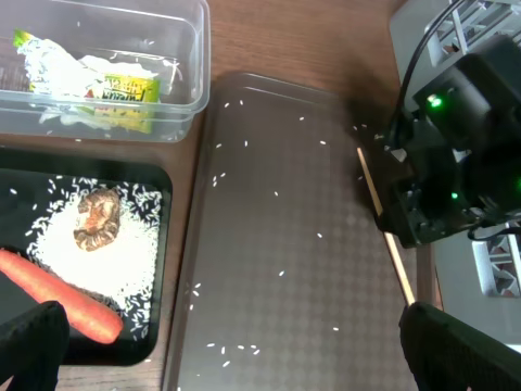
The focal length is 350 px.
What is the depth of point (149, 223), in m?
0.372
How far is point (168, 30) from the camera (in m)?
0.388
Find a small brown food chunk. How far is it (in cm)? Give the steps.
Location: (96, 232)
Endpoints: (95, 249), (98, 191)
Span in pixels = √((98 − 95)² + (249 − 191)²) = 58 px
True span ≈ 5.8 cm
Distance = focal length × true span ÷ span in pixels = 350 × 5.8 ÷ 58 = 35.0 cm
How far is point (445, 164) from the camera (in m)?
0.316
